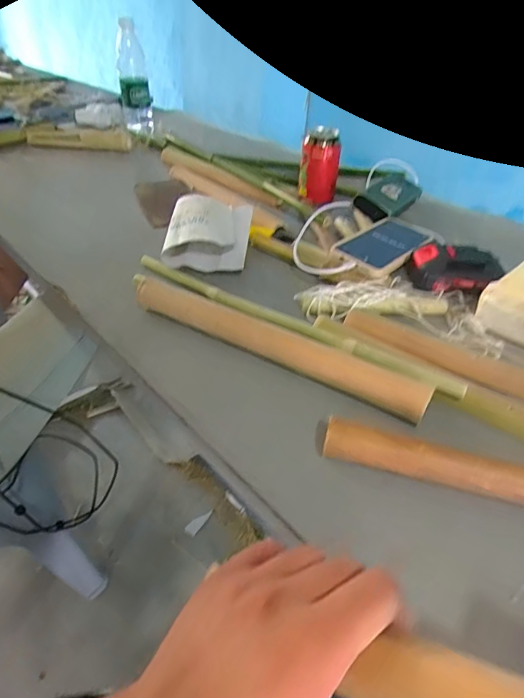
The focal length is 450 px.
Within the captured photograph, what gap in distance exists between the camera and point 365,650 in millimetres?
192

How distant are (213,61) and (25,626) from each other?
167.3cm

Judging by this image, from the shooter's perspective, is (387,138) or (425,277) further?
(387,138)

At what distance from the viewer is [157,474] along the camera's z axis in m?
1.237

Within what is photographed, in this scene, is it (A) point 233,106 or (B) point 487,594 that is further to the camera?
(A) point 233,106

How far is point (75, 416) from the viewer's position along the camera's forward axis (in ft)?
4.553

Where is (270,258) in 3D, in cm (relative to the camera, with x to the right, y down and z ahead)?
(1.2, -12.5, 62.1)

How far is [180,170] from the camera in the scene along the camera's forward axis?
832 mm

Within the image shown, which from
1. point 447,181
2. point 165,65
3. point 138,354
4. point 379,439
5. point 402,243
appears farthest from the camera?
point 165,65

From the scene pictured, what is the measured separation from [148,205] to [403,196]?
0.420 metres

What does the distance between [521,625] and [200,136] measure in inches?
44.01

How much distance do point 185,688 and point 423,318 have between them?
446 mm

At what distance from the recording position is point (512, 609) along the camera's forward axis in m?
0.292

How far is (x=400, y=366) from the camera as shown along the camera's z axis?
17.27 inches

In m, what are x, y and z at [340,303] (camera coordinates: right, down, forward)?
(0.092, -0.053, 0.528)

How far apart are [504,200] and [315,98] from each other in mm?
691

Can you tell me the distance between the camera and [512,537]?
0.320m

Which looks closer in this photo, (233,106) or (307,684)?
(307,684)

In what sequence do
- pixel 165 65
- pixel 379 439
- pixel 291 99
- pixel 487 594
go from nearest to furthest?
pixel 487 594, pixel 379 439, pixel 291 99, pixel 165 65

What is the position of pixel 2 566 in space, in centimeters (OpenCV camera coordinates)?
(-59.2, 49.6, 102.5)

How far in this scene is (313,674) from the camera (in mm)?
174

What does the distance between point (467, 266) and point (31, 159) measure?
0.832 m

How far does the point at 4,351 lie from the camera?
71.4 centimetres
